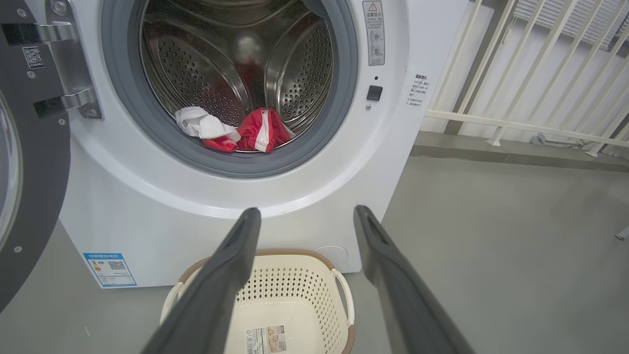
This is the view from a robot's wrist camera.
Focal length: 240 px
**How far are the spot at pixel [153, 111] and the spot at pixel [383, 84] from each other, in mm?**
about 338 millimetres

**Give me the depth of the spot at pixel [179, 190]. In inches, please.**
about 15.4 inches

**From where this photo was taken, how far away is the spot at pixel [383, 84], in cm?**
about 35.8 centimetres

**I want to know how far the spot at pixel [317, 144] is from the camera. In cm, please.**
about 39.4 centimetres

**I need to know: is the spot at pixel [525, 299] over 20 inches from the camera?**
yes

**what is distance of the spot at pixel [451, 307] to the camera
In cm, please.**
about 55.8 centimetres

